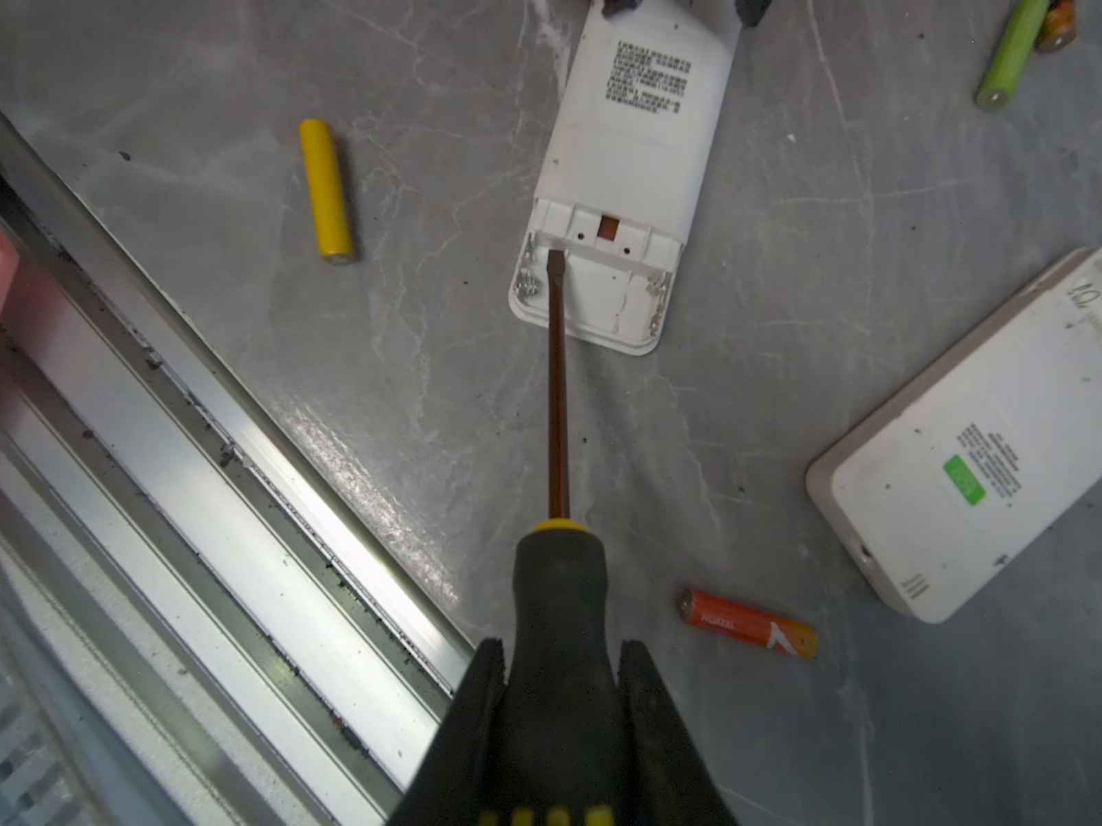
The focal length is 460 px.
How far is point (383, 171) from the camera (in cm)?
16.6
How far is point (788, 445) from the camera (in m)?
0.16
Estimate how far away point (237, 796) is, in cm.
14.3
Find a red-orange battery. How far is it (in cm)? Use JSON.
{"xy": [709, 612], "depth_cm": 14.6}
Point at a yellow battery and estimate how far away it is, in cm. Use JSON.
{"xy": [318, 142], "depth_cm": 15.7}
